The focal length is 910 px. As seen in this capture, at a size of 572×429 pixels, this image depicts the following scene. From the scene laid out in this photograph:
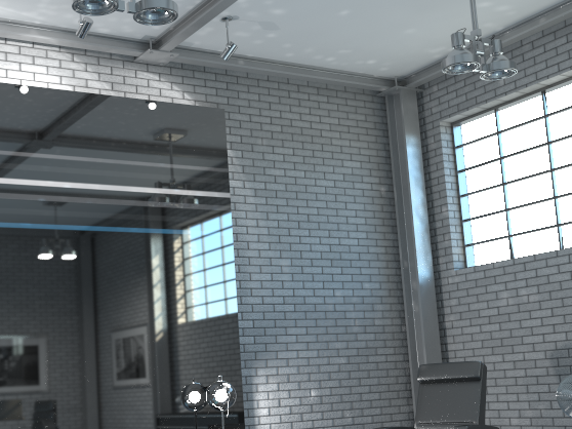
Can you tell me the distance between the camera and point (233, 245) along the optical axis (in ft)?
26.5

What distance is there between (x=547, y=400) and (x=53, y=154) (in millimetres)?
4718

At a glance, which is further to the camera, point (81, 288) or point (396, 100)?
point (396, 100)

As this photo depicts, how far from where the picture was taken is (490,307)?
868 centimetres

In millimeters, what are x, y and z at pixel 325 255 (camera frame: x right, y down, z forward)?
(375, 393, 8842)

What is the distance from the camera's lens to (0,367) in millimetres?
6655

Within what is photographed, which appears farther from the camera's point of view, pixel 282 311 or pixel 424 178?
pixel 424 178

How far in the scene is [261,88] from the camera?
8.79 metres

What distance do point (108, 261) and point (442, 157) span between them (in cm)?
370

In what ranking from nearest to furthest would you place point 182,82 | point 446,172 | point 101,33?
point 101,33, point 182,82, point 446,172

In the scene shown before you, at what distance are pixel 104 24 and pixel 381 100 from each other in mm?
3345

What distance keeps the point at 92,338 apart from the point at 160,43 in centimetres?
261

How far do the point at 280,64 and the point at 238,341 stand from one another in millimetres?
2661

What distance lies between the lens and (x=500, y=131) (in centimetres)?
894

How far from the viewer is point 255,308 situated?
8.26 meters

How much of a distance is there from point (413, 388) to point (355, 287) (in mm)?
1141

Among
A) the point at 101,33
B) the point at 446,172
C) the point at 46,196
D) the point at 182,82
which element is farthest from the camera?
the point at 446,172

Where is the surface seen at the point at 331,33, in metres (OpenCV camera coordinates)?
(0.39, -1.58, 8.11)

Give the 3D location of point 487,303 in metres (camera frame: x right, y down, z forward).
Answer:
(1.87, 0.83, 8.71)

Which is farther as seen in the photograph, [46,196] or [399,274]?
[399,274]

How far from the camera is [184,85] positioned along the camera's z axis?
326 inches

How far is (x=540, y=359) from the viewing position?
8180 millimetres

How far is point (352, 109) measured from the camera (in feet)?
30.8
